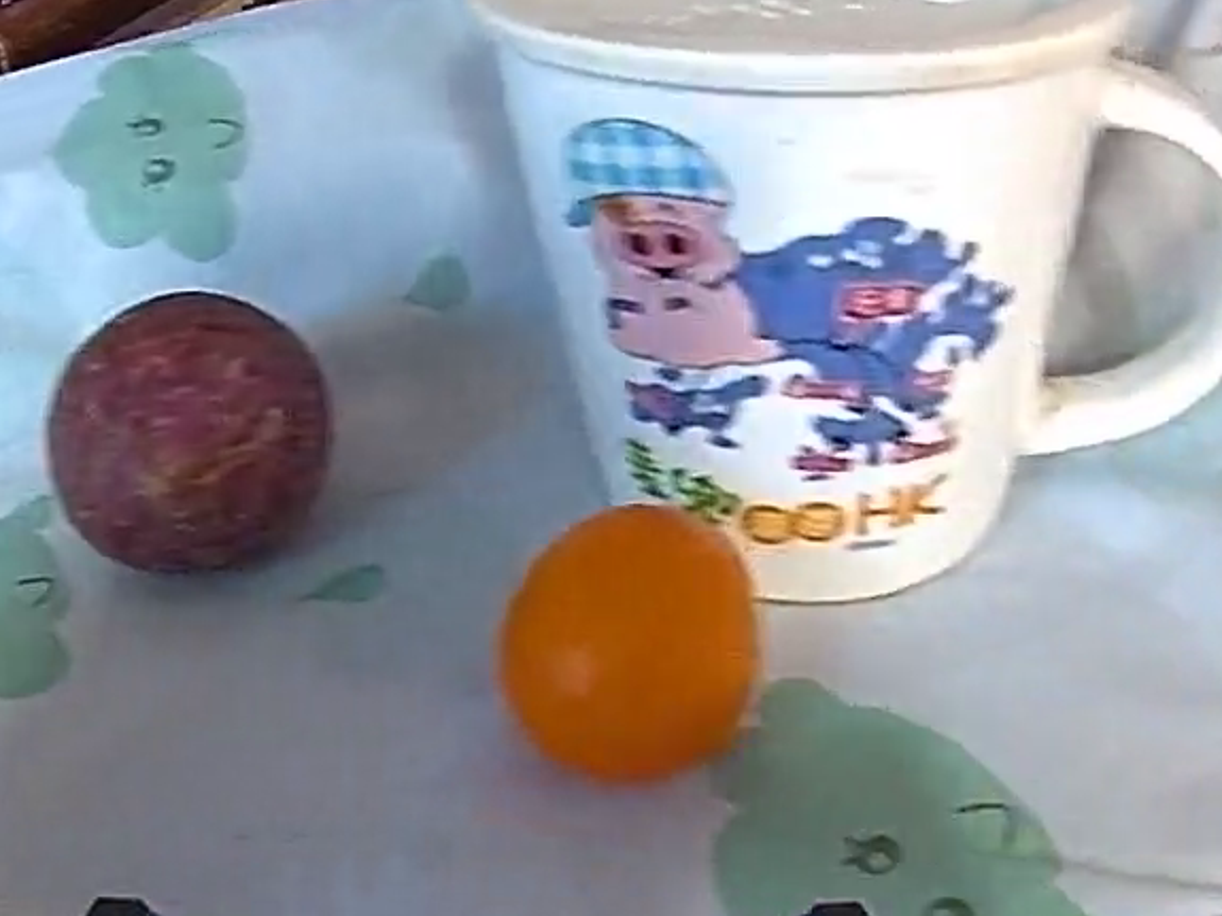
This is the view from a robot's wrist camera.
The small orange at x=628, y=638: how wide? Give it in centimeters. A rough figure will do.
4
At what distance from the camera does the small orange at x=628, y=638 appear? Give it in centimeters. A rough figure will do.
17
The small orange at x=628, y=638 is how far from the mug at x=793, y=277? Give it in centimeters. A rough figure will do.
5
